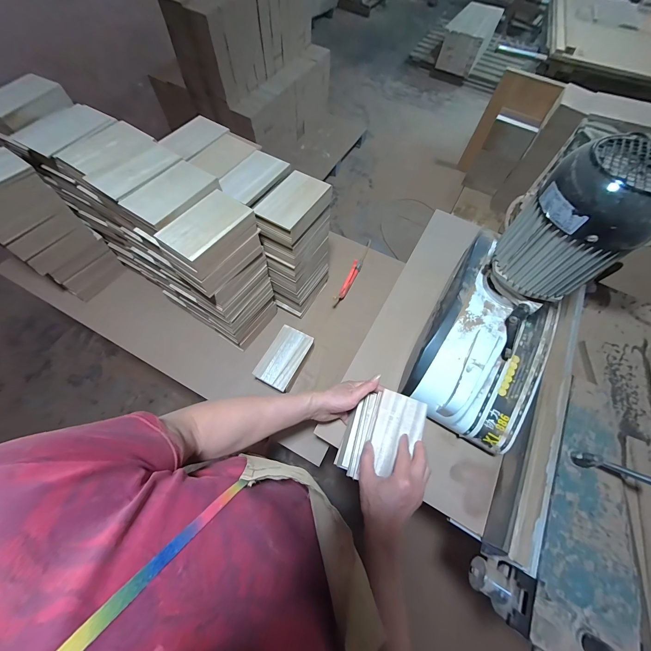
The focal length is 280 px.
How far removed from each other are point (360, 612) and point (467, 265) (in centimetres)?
62.8

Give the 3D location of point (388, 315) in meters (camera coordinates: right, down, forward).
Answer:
(0.172, -0.027, 0.764)

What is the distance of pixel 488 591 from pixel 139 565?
2.265 feet

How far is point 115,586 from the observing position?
0.493ft

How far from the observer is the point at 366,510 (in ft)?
1.449

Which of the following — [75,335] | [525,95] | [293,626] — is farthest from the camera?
[75,335]

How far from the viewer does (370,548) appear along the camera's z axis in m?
0.424

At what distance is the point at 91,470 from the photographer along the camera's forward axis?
18.9 centimetres

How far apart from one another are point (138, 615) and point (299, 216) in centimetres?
57.1

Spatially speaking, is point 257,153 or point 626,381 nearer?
point 257,153

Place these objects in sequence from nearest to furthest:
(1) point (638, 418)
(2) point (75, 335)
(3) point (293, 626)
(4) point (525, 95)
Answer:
1. (3) point (293, 626)
2. (1) point (638, 418)
3. (4) point (525, 95)
4. (2) point (75, 335)

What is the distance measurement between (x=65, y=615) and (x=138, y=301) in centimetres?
107.1

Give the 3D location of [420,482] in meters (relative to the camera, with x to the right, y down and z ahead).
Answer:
(0.156, 0.257, 0.456)

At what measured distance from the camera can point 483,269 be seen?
62.0 centimetres

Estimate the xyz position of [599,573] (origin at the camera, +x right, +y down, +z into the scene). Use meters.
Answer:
(0.504, 0.454, 0.510)

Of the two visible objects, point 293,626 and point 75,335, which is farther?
point 75,335

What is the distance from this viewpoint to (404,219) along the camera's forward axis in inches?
82.81

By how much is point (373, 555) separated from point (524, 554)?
11.38 inches

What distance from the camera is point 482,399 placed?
1.885ft

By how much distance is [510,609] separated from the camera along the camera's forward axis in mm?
532

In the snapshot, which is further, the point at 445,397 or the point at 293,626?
the point at 445,397

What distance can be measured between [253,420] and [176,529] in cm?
26.7

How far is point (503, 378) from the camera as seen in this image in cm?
58.6
